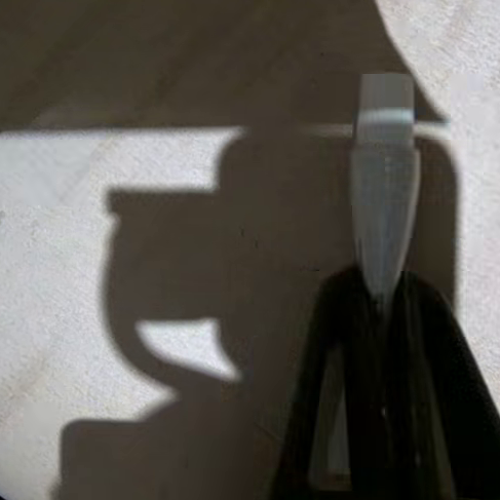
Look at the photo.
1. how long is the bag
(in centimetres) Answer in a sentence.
I'd guess 4.3 centimetres.
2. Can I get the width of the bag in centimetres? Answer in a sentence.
My estimate is 1.2 centimetres.
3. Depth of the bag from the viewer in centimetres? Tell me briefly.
Somewhere near 11.0 centimetres.
